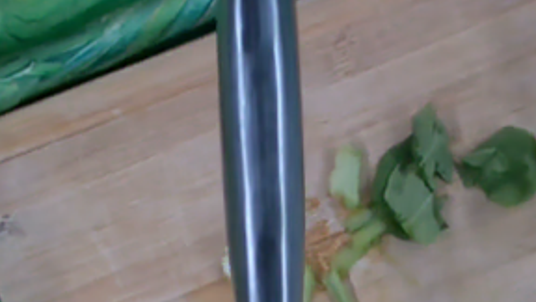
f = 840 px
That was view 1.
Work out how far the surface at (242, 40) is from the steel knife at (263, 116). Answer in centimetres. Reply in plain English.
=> Estimated: 1.5 cm.
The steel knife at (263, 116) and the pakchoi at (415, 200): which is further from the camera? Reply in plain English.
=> Farther: the pakchoi
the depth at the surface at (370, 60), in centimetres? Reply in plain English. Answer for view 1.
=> Roughly 36.2 cm.
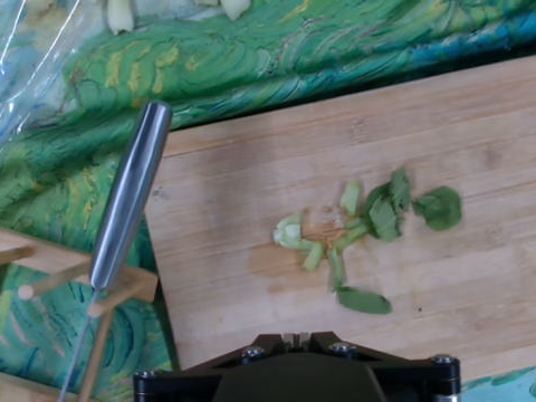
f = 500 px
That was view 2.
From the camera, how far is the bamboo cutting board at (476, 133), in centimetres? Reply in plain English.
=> Depth: 37.8 cm.
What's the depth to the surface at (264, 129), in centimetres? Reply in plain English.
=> Close to 38.4 cm.
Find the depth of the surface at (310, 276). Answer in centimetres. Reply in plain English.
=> Somewhere near 38.9 cm.
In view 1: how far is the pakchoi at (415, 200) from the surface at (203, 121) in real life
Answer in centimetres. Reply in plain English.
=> Estimated: 9.6 cm.
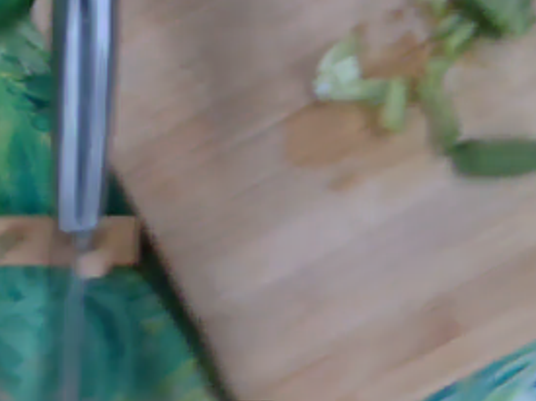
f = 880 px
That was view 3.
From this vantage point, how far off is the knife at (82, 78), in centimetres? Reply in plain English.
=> 29.5 cm, roughly.
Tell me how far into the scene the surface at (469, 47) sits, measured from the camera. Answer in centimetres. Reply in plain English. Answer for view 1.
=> The camera is 36.3 cm from the surface at (469, 47).
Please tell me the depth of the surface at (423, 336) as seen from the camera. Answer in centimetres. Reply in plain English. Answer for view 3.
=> 40.5 cm from the camera.
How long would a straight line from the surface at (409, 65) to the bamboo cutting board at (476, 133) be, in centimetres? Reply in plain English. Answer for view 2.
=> Estimated: 7.4 cm.
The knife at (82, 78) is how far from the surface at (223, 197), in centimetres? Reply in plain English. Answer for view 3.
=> I get 10.7 cm.
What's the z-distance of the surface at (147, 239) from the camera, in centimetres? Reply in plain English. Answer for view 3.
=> Somewhere near 39.5 cm.
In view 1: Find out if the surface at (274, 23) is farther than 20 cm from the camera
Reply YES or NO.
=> NO.
